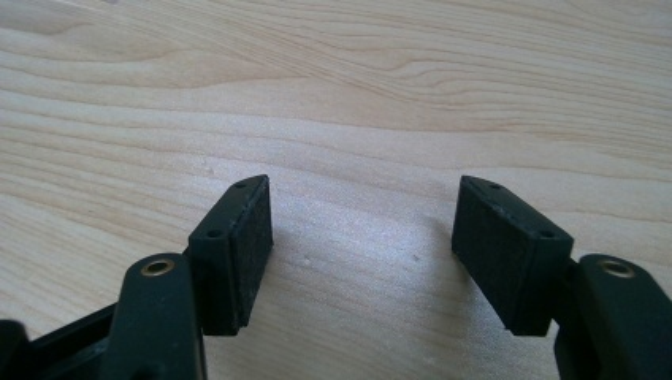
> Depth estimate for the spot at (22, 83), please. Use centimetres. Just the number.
14.2
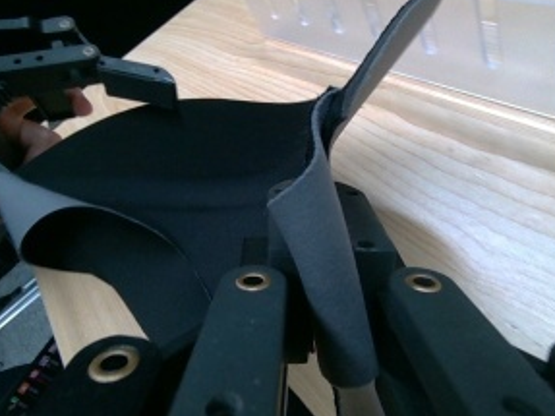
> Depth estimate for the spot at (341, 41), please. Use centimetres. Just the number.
30.7
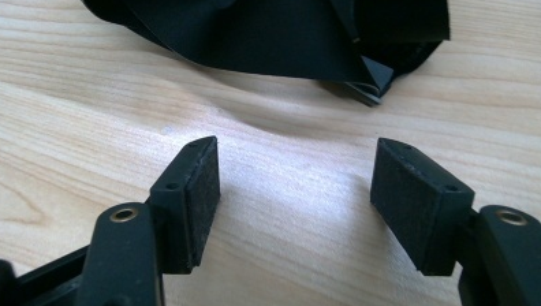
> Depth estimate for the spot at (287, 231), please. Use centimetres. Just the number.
10.6
